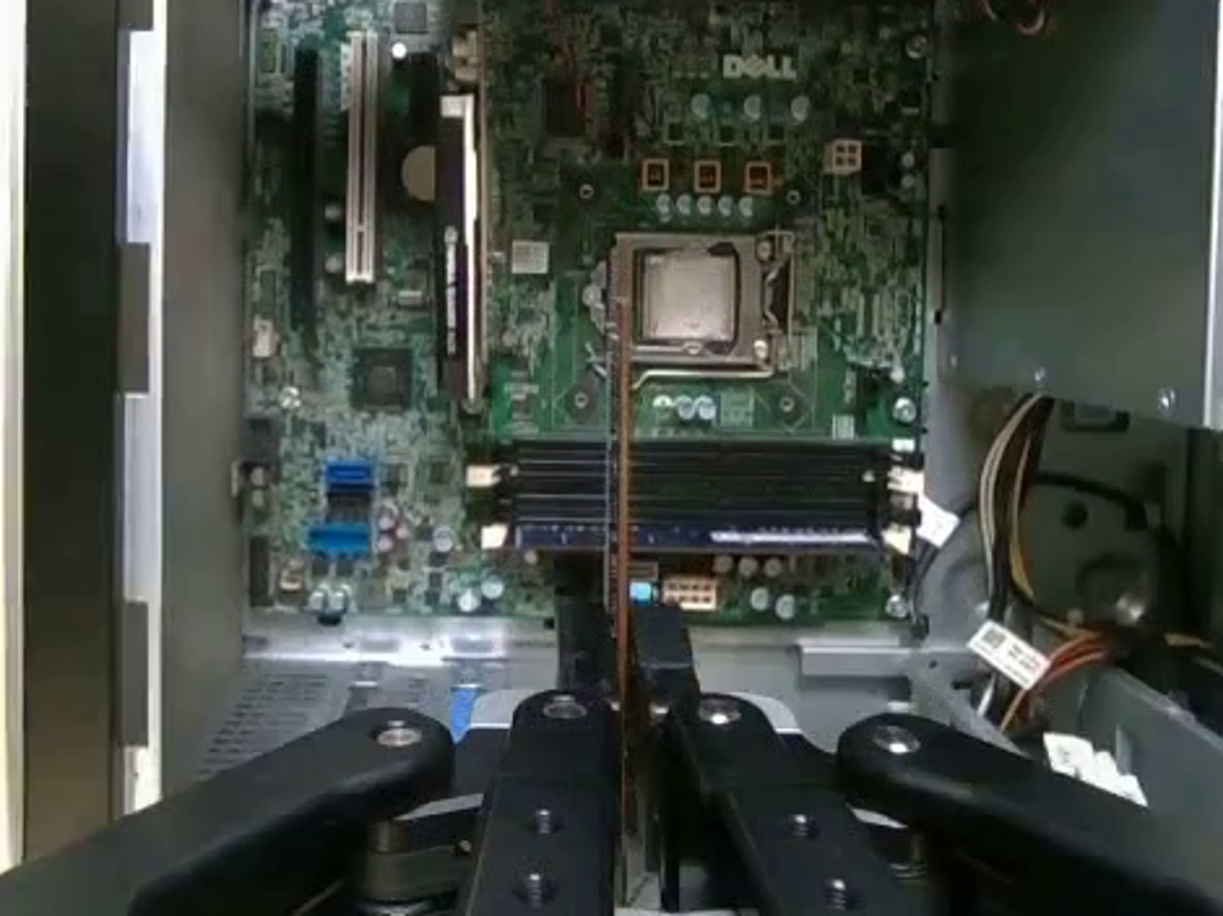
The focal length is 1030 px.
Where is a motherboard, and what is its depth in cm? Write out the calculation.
Pixel: (722, 152)
Edges: (249, 276), (923, 288)
Size in pixels = sqrt((923 - 249)**2 + (288 - 276)**2) = 674 px
Actual size ~ 24.4 cm
Depth = focal length * actual size / size in pixels = 1030 * 24.4 / 674 = 37.3 cm
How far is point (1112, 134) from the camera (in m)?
0.272
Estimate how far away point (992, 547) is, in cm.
37.9
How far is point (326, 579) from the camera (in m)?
0.374
